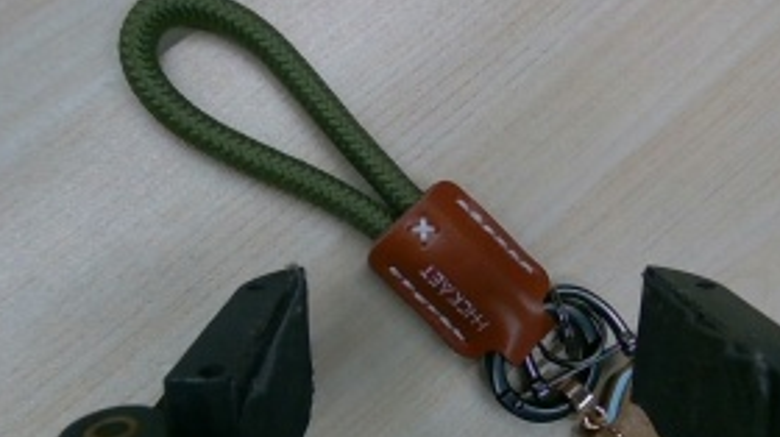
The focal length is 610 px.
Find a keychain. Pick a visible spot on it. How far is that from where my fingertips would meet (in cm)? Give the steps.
Where the fingertips would meet: at (481, 301), depth ≈ 11.2 cm
Keychain: at (547, 332), depth ≈ 12.4 cm
Ahead = object depth - fingertip depth = 12.4 - 11.2 = 1.2 cm
Right of the fingertips ≈ 1.5 cm
Down from the fingertips ≈ 0.7 cm
Total distance = sqrt(ahead^2 + right^2 + down^2) = sqrt(1.2^2 + 1.5^2 + 0.7^2) = 2.0 cm
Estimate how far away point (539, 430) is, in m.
0.13
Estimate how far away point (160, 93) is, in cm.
11.2
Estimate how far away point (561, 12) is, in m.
0.14
